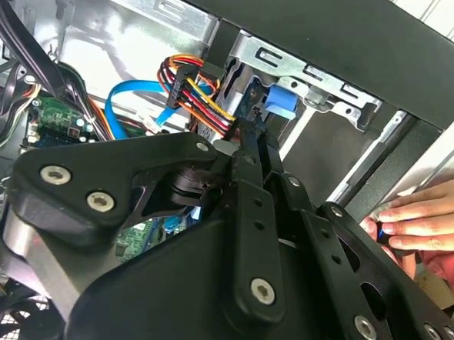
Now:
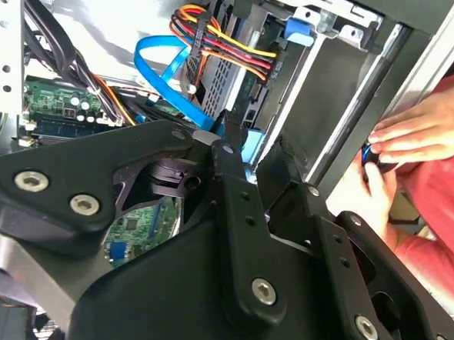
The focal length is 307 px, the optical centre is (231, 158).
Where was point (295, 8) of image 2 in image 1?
[277, 76]
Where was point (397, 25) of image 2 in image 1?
[399, 112]
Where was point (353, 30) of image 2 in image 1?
[348, 108]
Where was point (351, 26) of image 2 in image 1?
[345, 103]
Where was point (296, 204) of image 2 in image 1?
on the gripper
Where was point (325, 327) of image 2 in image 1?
on the gripper
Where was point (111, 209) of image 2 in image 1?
on the gripper
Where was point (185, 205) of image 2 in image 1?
on the gripper
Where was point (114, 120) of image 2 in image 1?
hidden
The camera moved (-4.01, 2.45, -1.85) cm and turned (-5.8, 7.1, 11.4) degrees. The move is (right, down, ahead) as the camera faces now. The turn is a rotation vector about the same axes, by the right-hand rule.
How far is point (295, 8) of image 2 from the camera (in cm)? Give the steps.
In image 1: (277, 76)
Lens distortion: small
Without the rotation = (277, 76) rotated by (5.8, -7.1, -11.4) degrees = (219, 39)
Shift in x = 219 - 295 = -76 px
Pixels from centre = 219 - 231 = -12 px
Depth = (focal length * move right - pixels from centre * move ahead) / shift = (307 * (-4.01) - (-12) * (-1.85)) / (-76) = (-1231.07 - 22.2) / (-76) = -1253.27 / (-76) = 16.5 cm
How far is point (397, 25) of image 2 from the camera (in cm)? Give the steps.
In image 1: (399, 112)
Lens distortion: small
Without the rotation = (399, 112) rotated by (5.8, -7.1, -11.4) degrees = (341, 55)
Shift in x = 341 - 397 = -56 px
Pixels from centre = 341 - 231 = 110 px
Depth = (focal length * move right - pixels from centre * move ahead) / shift = (307 * (-4.01) - 110 * (-1.85)) / (-56) = (-1231.07 - (-203.5)) / (-56) = -1027.57 / (-56) = 18.3 cm
